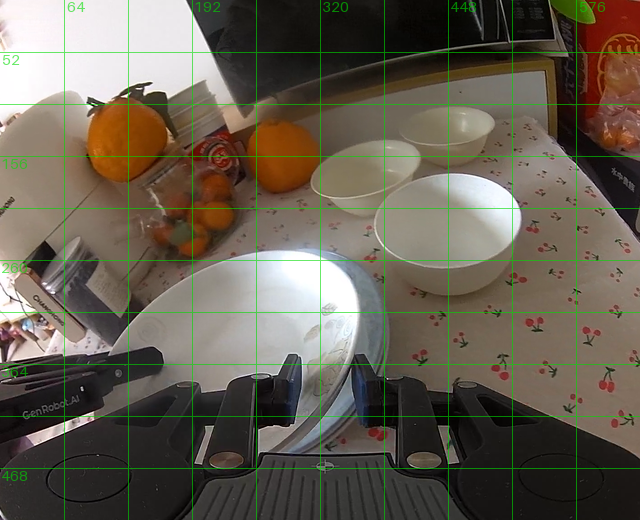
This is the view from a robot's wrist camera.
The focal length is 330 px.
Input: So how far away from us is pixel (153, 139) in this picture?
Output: 12.7 in
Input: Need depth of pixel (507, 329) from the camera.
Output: 7.9 in
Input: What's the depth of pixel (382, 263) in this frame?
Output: 11.3 in
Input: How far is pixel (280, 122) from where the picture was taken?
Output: 15.7 in
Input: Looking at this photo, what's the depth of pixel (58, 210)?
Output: 12.2 in
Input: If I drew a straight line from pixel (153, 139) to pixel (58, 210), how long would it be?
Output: 5.8 in
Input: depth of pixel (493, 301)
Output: 8.6 in
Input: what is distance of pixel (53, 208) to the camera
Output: 12.0 in
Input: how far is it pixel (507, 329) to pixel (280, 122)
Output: 13.5 in
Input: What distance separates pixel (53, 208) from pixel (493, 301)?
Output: 18.0 in
